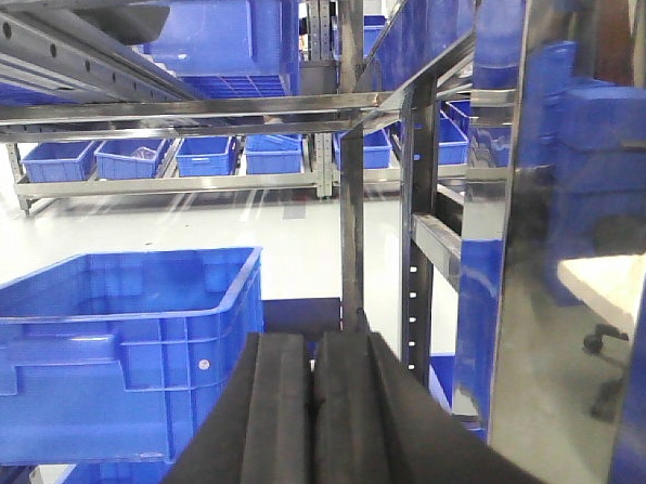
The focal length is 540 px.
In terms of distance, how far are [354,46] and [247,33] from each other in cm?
36.5

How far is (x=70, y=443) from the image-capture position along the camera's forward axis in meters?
0.568

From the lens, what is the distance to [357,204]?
3.315 feet

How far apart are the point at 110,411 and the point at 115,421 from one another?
0.040 ft

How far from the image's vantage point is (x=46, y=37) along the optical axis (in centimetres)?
37.3

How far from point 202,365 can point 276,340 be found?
469 millimetres

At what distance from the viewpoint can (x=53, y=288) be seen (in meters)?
0.802

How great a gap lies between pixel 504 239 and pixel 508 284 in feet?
0.055

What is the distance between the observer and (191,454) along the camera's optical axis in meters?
0.079

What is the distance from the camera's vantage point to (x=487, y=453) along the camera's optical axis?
7.7cm

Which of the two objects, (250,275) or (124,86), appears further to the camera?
(250,275)

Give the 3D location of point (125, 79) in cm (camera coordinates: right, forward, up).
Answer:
(-20.1, 54.4, 16.6)

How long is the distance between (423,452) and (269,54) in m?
0.558

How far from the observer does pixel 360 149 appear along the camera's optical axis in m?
0.918

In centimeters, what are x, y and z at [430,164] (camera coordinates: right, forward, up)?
(17.5, 87.5, 12.7)

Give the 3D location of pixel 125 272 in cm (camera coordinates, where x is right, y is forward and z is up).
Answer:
(-34.5, 93.7, -5.3)

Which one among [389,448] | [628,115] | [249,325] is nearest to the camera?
[389,448]

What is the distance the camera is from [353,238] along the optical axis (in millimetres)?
1039

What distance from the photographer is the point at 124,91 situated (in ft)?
1.800

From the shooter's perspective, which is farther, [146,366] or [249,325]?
[249,325]

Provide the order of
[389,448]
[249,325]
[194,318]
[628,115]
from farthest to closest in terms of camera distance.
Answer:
[249,325] → [194,318] → [628,115] → [389,448]

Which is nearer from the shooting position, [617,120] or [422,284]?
[617,120]

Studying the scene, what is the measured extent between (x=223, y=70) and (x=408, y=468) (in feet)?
1.842
